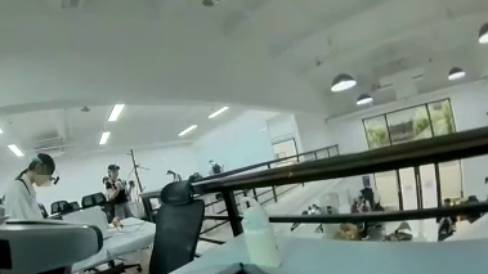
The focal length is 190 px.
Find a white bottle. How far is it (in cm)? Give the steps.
Pixel: (259, 238)
Edge pixels: (242, 237), (272, 228)
Apparent size = sqrt((272 - 242)^2 + (237 - 228)^2) = 31 px
Real size ≈ 8.6 cm
Distance from the camera = focal length * real size / apparent size = 190 * 8.6 / 31 = 52.7 cm
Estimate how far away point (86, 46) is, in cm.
161.9
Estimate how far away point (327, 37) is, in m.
3.632
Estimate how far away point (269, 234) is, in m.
0.496
